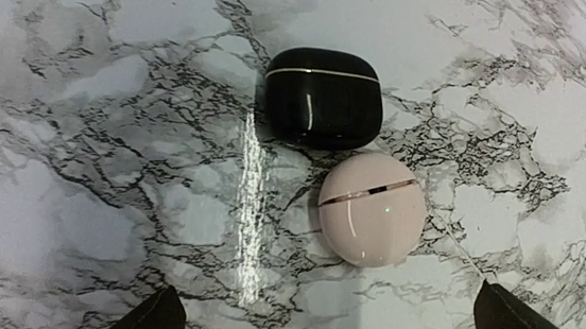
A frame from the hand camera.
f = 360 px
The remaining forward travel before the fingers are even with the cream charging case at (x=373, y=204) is 5.4 cm.
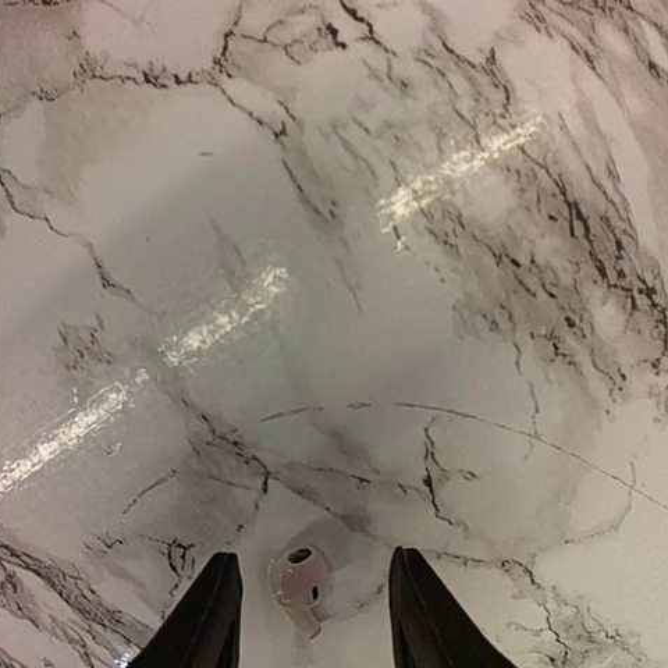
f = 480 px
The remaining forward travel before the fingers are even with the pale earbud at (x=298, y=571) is 0.8 cm.
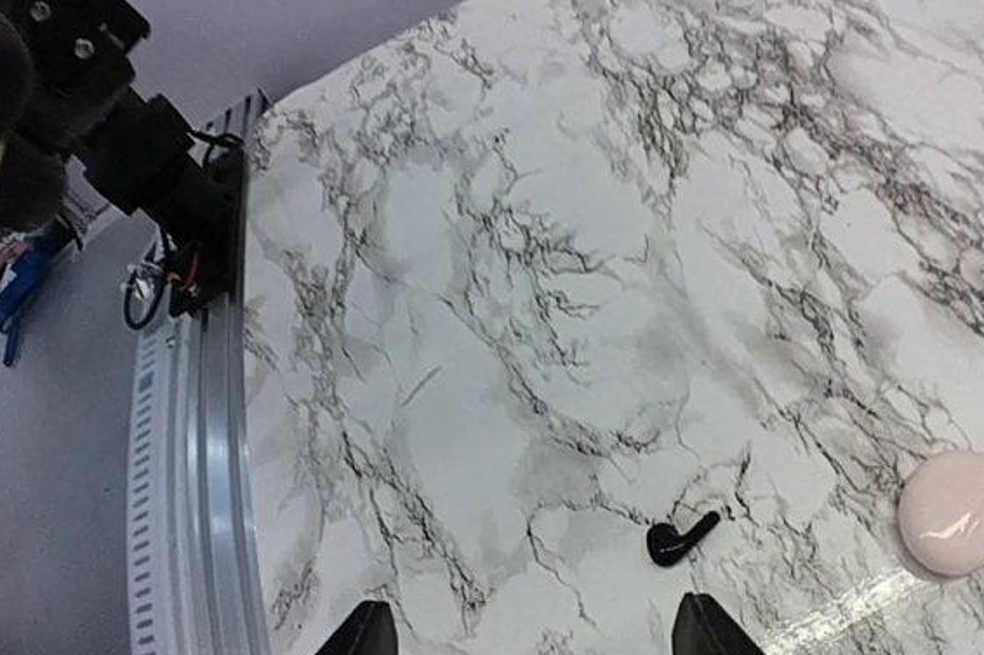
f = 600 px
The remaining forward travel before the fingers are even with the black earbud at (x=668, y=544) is 9.9 cm.
